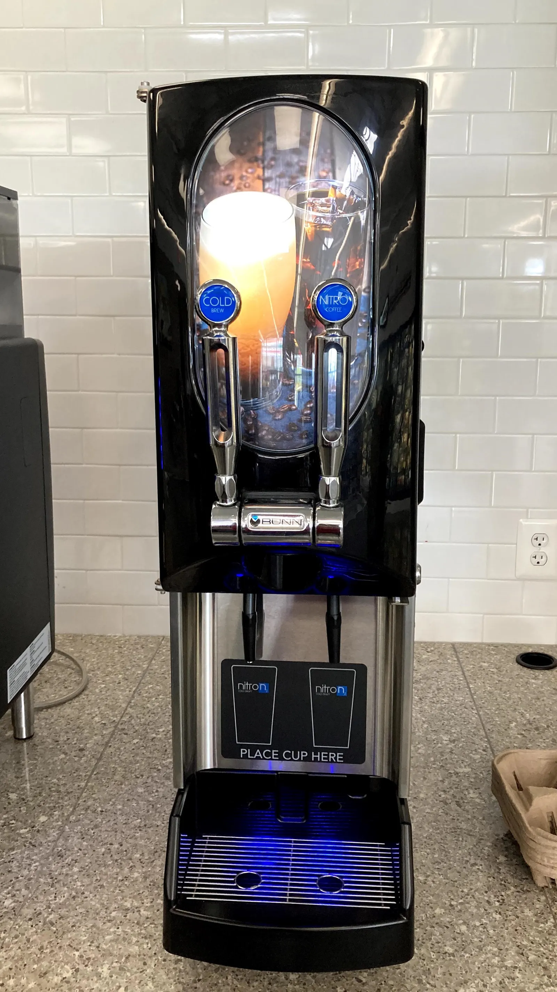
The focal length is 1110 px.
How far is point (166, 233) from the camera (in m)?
1.038
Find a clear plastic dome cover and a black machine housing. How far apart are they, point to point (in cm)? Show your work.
Clear plastic dome cover: pixel (281, 257), depth ≈ 104.0 cm
Black machine housing: pixel (334, 574), depth ≈ 108.0 cm
Gap across the image ≈ 30.6 cm
Depth gap = 108.0 - 104.0 = 4.0 cm
Total distance = √(gap across the image² + depth gap²) = √(30.6² + 4.0²) = 30.9 cm
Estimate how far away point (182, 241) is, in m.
1.038
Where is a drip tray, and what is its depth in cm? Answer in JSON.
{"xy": [289, 871], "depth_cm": 107.5}
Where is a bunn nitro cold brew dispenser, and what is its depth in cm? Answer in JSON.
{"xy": [287, 513], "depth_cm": 102.6}
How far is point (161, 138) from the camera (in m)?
1.032
